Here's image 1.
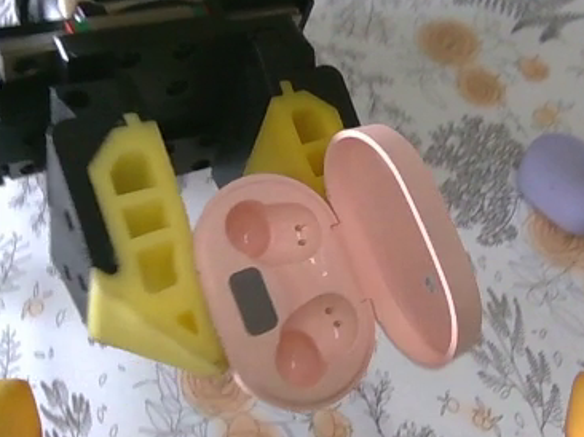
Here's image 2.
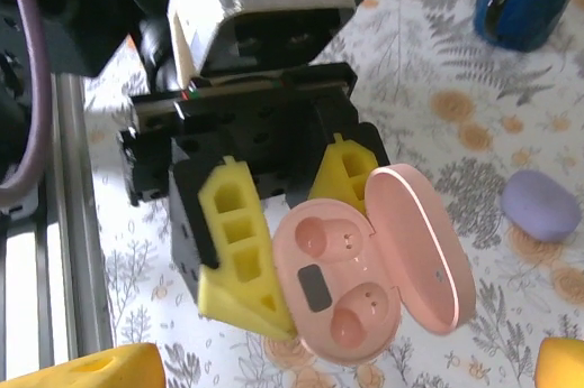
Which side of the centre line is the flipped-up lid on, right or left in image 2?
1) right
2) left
1) right
